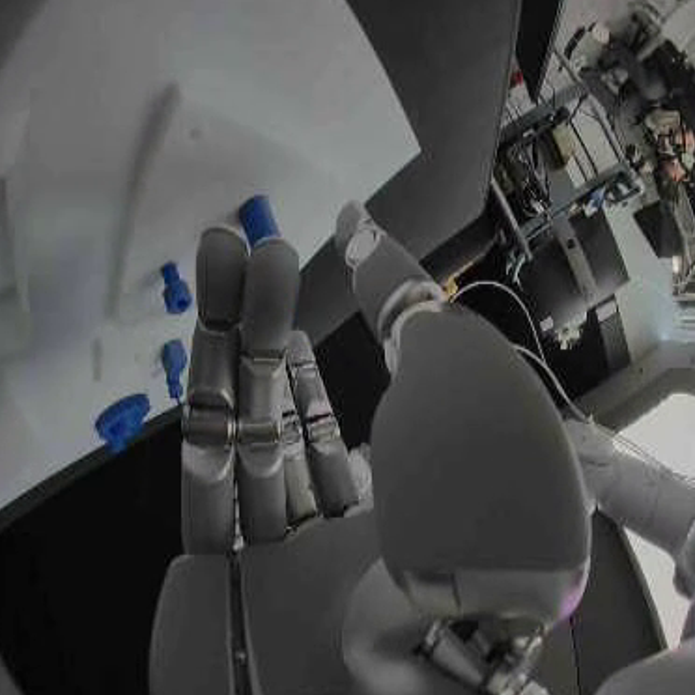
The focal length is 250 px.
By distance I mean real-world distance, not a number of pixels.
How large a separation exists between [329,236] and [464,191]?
0.710 feet

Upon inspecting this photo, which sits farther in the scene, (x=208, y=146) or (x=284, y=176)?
(x=284, y=176)

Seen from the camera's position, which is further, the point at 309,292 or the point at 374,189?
the point at 309,292

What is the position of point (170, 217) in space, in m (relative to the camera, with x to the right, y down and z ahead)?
(-0.075, -0.045, 0.087)

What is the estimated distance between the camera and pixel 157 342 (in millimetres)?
155

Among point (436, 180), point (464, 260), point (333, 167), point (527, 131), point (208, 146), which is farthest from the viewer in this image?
point (464, 260)

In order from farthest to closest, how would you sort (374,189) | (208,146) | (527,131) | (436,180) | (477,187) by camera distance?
(527,131) → (477,187) → (436,180) → (374,189) → (208,146)

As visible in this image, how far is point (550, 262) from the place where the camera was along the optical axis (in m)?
0.83

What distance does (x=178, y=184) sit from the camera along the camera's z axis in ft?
0.25

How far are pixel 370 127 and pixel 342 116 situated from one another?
0.074 feet

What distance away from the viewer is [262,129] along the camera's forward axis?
0.273 ft

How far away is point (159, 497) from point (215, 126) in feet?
2.43

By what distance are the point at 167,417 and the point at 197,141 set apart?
366 mm

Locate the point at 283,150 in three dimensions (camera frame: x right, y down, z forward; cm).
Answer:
(-3.0, -7.1, 9.9)

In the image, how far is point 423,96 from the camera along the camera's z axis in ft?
0.38

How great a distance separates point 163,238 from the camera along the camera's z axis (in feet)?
0.30

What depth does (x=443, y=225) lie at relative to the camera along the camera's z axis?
401mm

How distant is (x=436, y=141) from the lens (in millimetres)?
163

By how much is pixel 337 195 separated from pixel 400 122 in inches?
2.19

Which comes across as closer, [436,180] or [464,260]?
[436,180]

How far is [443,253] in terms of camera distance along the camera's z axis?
118.2 centimetres

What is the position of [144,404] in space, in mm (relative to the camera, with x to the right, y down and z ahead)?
(-203, 42, 200)

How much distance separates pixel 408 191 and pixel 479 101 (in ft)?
0.31
